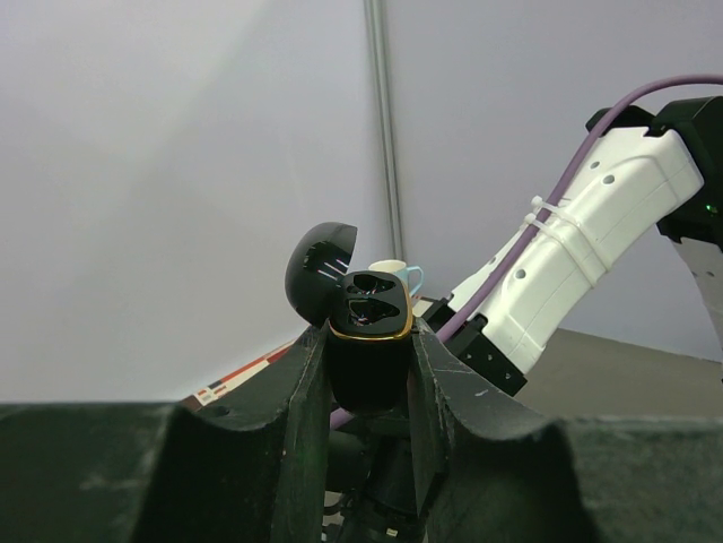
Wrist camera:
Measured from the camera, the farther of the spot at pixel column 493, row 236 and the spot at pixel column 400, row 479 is the spot at pixel column 493, row 236.
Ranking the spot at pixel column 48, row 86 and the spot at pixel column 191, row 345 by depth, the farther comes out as the spot at pixel column 191, row 345.
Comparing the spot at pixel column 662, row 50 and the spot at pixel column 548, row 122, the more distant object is the spot at pixel column 548, row 122.
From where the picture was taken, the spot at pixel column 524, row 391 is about 0.676 meters away.
